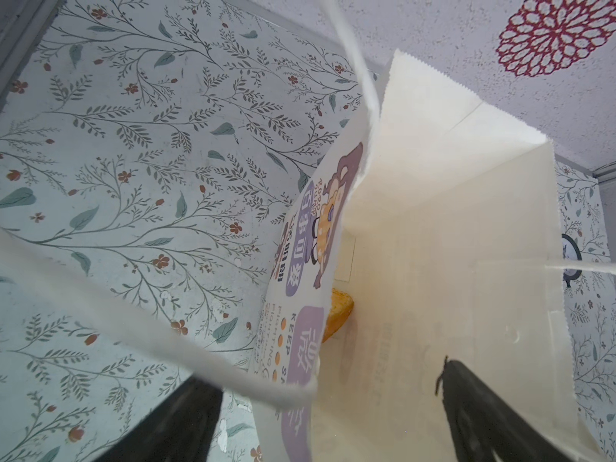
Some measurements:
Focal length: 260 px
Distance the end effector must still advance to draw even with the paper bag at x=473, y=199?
Looks like 116 mm.
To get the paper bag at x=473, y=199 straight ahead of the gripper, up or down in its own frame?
It's up in the gripper's frame.
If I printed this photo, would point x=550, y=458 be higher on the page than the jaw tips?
No.
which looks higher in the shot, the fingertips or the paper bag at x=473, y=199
In the shot, the paper bag at x=473, y=199 appears higher than the fingertips.
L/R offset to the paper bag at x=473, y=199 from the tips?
I'd say 103 mm to the right.
